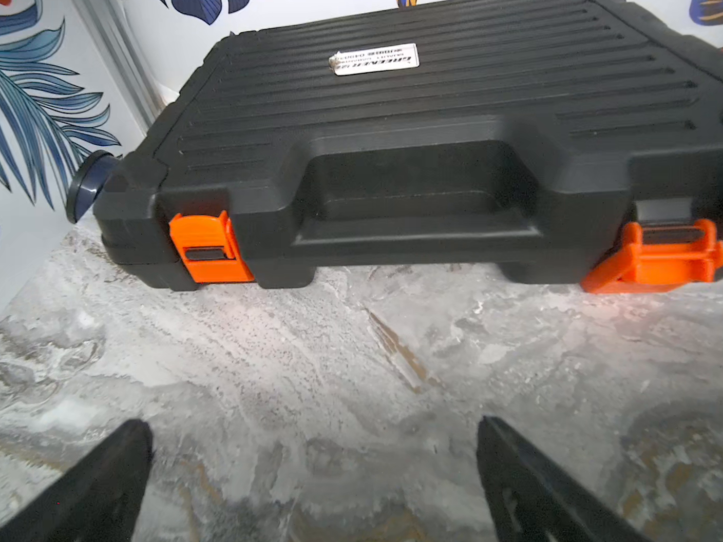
1. Looking at this photo, is pixel column 202, row 114 or pixel column 712, row 526 farther from where the picture was taken?
A. pixel column 202, row 114
B. pixel column 712, row 526
A
2. what depth is pixel column 696, row 494 at
A. 0.15 m
B. 0.28 m
A
3. Which is the more distant of pixel column 405, row 61 and the black ribbed plastic case at column 444, row 128?
A. the black ribbed plastic case at column 444, row 128
B. pixel column 405, row 61
B
